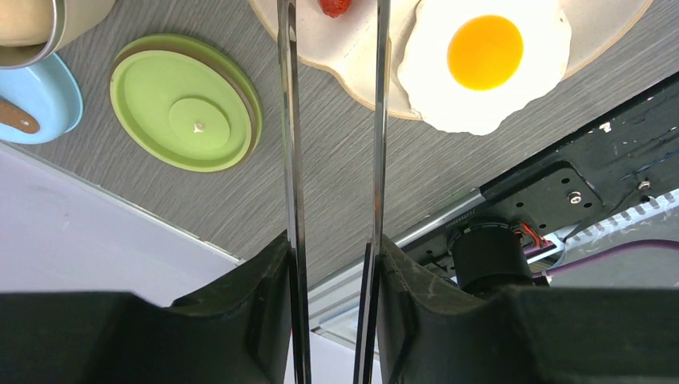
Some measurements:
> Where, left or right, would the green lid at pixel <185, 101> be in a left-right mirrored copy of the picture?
right
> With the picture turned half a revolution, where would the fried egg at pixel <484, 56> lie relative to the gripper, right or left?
left
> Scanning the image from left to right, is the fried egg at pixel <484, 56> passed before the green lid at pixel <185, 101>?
no
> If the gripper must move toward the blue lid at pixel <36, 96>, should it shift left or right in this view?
left
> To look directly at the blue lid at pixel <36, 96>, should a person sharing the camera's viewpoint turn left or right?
left
